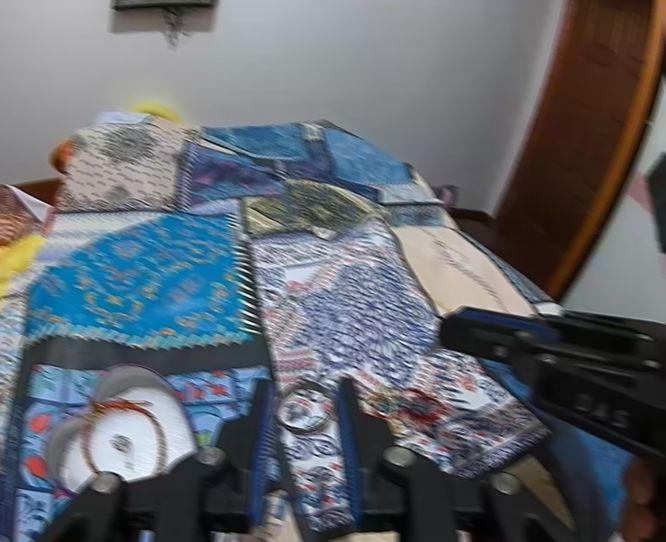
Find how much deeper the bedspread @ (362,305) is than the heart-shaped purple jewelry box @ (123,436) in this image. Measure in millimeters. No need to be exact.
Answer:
Approximately 113 millimetres.
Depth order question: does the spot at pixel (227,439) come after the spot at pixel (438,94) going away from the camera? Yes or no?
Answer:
No.
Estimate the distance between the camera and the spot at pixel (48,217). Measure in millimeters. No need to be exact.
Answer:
516 millimetres or so.
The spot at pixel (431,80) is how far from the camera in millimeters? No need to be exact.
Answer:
About 1562 millimetres from the camera.
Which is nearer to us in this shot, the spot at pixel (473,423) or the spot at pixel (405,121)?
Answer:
the spot at pixel (473,423)
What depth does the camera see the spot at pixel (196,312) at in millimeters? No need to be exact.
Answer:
About 289 millimetres from the camera.
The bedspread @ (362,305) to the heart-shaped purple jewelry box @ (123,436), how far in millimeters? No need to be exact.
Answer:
Best guess: 198 millimetres.
